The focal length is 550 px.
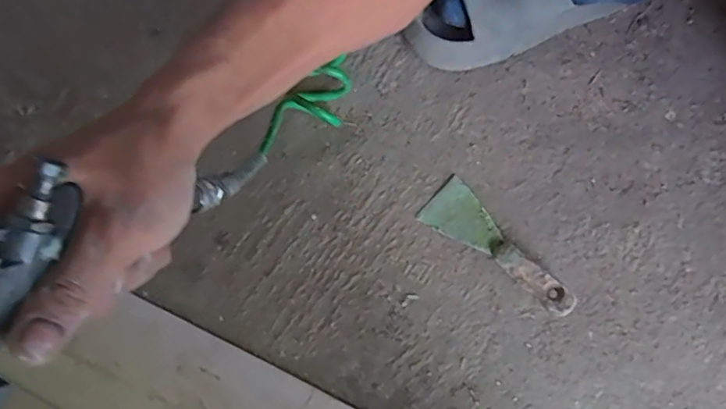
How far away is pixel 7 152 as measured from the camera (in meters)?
0.556

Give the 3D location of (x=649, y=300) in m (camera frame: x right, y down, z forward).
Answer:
(0.271, 0.091, 0.521)

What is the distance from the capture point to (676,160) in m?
0.572

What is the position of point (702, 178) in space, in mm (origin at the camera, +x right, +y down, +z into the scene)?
(350, -27, 567)

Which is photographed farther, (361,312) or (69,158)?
(361,312)

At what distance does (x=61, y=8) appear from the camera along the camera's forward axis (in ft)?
1.910

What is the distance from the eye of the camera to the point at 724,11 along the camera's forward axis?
62.4cm

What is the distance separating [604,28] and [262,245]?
1.455 ft

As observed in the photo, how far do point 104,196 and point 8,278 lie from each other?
4.9 centimetres

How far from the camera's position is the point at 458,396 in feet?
1.646

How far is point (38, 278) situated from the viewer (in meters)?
0.238

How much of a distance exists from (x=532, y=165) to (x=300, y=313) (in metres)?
0.274

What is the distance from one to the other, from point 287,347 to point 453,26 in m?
0.350

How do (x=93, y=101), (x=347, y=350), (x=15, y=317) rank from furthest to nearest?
(x=93, y=101), (x=347, y=350), (x=15, y=317)

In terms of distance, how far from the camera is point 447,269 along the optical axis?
1.730ft

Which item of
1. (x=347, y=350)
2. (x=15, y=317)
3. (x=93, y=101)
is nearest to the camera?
(x=15, y=317)

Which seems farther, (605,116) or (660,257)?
(605,116)

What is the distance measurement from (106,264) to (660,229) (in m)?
0.504

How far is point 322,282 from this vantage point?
0.526 metres

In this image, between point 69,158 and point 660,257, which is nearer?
point 69,158

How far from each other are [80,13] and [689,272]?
67.0 cm

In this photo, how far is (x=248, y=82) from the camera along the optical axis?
324 millimetres

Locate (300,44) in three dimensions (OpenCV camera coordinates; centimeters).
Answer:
(-3.9, -10.0, 34.4)
